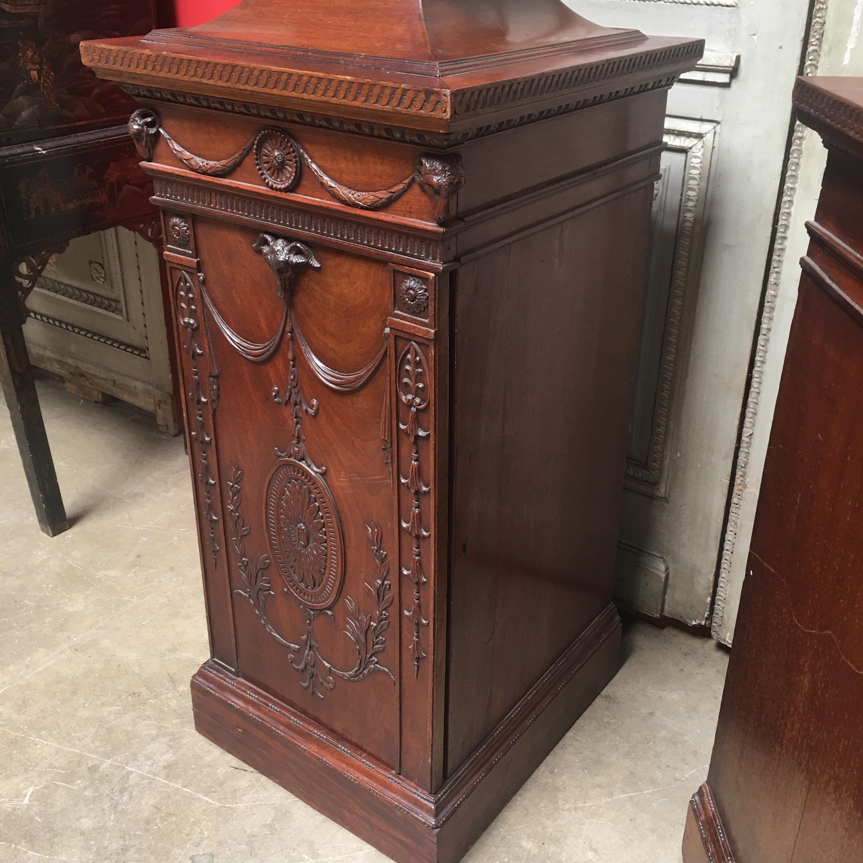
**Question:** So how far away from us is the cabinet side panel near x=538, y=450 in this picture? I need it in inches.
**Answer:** 68.3 inches

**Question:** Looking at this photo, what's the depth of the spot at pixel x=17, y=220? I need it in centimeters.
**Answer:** 222.1 centimeters

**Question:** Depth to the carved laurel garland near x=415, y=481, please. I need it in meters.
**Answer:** 1.576 meters

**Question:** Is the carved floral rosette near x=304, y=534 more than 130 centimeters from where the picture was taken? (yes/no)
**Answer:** yes

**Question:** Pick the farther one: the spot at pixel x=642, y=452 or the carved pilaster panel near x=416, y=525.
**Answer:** the spot at pixel x=642, y=452

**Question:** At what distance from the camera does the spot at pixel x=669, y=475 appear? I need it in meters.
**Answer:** 2.115 meters

